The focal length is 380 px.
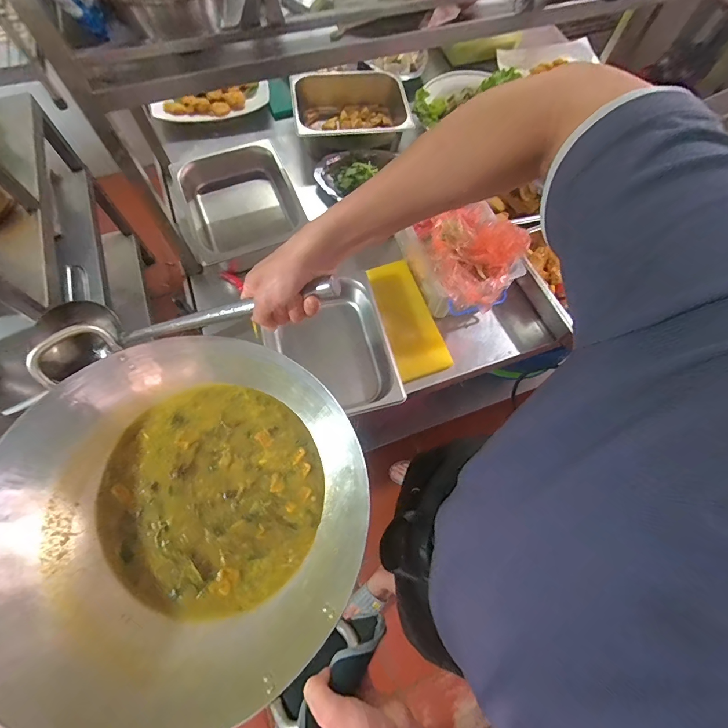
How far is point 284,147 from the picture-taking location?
110.1 centimetres

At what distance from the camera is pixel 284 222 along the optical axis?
950mm

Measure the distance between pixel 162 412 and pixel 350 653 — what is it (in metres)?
0.459

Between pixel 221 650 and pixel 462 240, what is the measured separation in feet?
2.699

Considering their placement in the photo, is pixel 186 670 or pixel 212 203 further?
pixel 212 203

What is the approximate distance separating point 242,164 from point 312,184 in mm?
223

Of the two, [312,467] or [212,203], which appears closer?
[312,467]

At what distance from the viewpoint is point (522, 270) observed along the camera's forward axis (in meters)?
0.819

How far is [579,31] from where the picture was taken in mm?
1144

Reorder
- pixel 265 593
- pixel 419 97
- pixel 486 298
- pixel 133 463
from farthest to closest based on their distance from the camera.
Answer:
pixel 419 97 > pixel 486 298 > pixel 133 463 > pixel 265 593

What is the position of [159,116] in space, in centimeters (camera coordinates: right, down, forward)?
(-59.3, -72.0, 109.0)

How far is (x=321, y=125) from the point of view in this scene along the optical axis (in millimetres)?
1129

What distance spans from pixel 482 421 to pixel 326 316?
3.448ft

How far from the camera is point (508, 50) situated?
1.212 metres

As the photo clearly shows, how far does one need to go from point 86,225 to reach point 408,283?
3.916ft

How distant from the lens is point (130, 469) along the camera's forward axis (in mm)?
596

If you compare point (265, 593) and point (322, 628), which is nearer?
point (322, 628)

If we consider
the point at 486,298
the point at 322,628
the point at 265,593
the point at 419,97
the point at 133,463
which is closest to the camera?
the point at 322,628

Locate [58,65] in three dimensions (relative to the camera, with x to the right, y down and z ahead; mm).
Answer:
(-414, -404, 509)

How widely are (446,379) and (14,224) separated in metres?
1.177

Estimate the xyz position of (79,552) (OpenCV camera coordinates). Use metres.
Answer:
(-0.407, 0.269, 0.537)

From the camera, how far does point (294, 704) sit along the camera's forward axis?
40.0 cm

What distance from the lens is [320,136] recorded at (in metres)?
1.040
